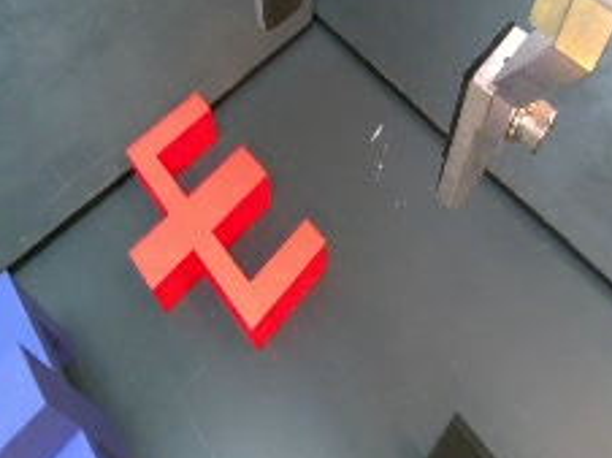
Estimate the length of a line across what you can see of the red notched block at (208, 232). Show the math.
Real size ≈ 15.5 cm
Edge pixels: (134, 147), (283, 318)
Apparent size = √((283 - 134)² + (318 - 147)²) = 227 px
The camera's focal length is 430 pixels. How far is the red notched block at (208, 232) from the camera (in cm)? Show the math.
Depth = focal length · real size / apparent size = 430 · 15.5 / 227 = 29.4 cm
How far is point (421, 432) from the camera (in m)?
0.27
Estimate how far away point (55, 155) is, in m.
0.32
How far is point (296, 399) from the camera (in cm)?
27.6
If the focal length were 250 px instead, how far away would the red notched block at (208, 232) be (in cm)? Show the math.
Depth = focal length · real size / apparent size = 250 · 15.5 / 227 = 17.1 cm
